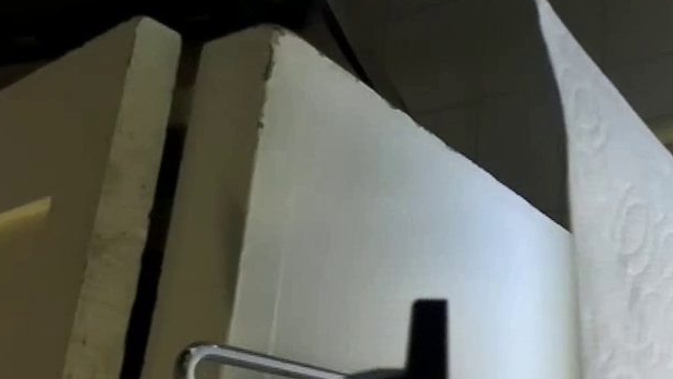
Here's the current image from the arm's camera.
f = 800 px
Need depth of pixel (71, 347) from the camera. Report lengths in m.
~0.30 metres
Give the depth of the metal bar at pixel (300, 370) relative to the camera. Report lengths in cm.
~29 centimetres
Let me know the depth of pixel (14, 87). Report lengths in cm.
~42 centimetres
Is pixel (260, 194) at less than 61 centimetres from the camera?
yes
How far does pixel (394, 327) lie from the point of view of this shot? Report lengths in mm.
~361 millimetres
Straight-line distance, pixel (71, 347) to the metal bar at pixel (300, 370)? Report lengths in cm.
~8 centimetres
